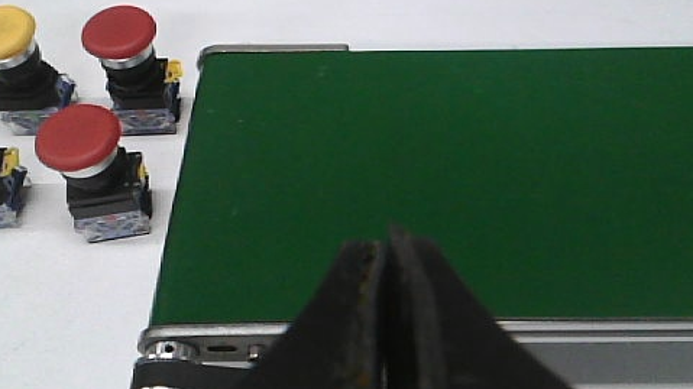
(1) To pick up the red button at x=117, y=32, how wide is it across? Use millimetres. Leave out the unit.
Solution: 36
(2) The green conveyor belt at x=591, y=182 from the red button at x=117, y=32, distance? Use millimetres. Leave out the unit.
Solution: 249
